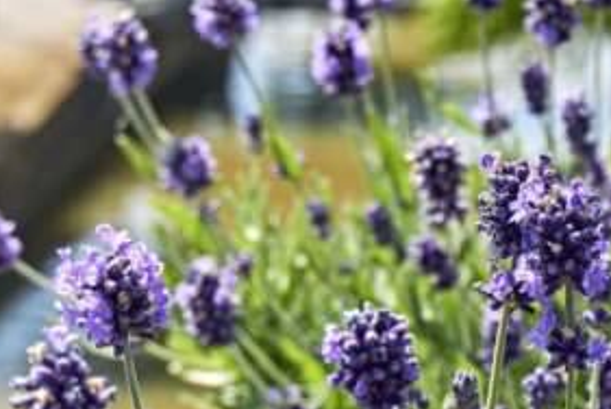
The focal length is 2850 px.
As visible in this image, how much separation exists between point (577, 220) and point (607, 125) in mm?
24136

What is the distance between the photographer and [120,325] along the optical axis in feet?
23.4

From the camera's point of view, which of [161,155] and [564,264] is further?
[161,155]

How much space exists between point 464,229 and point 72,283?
552 centimetres

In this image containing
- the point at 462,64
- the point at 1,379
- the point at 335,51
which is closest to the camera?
the point at 335,51

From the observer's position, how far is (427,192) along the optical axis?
10.9m

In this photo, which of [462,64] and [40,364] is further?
[462,64]

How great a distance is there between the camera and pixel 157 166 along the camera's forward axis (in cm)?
1340

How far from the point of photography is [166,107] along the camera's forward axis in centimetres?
3706

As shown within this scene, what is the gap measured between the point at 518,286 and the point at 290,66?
31.7m

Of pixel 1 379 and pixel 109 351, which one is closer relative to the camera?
pixel 109 351

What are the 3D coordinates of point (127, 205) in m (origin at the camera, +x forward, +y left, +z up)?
(32.32, 2.03, -0.01)

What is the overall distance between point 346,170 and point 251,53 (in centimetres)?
607

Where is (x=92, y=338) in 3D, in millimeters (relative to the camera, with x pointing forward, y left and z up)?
(7177, 538, -338)

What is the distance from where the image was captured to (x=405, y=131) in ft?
45.0

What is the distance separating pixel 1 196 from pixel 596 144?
691 inches

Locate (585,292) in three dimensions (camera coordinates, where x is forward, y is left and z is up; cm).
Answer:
(714, -70, -22)

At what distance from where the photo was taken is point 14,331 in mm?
28009

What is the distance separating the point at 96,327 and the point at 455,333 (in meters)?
5.37

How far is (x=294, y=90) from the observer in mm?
37723

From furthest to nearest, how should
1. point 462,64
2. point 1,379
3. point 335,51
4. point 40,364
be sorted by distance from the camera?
1. point 462,64
2. point 1,379
3. point 335,51
4. point 40,364

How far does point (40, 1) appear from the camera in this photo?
3669 centimetres

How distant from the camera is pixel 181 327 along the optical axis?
528 inches
